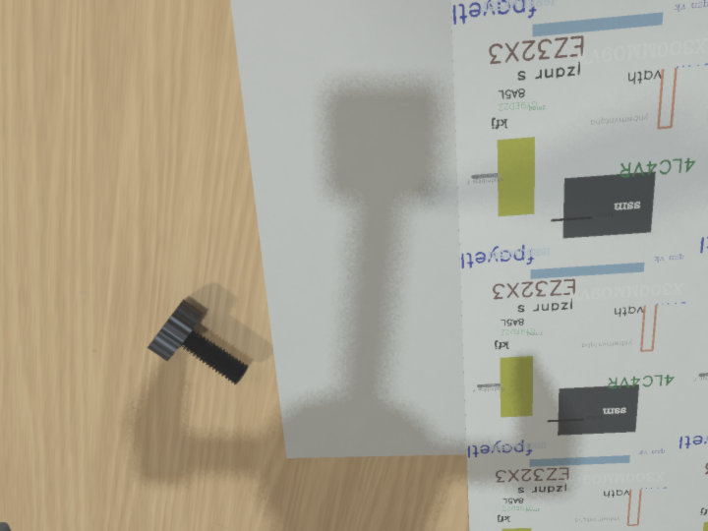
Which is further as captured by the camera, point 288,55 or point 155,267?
point 155,267

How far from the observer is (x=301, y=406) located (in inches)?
8.98

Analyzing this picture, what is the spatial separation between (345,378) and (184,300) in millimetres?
60

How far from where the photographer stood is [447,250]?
0.204 meters

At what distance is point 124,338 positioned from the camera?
0.735 feet

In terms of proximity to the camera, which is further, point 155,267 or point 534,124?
point 155,267

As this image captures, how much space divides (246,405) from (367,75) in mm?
121

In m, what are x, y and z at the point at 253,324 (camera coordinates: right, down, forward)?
(-0.034, 0.020, 0.220)

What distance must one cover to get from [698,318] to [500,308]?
0.207ft

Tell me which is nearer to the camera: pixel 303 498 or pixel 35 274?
pixel 35 274

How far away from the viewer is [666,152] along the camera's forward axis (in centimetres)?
19.0

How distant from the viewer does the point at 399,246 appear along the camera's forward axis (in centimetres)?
20.5

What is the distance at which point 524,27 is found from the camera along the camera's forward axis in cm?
17.9

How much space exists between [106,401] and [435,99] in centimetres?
15.5

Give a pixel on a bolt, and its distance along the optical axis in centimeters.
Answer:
[198,345], 21.0 centimeters

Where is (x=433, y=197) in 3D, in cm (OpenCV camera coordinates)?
(2.4, -2.1, 19.8)

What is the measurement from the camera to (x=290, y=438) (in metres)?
0.233

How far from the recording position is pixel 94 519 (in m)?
0.254
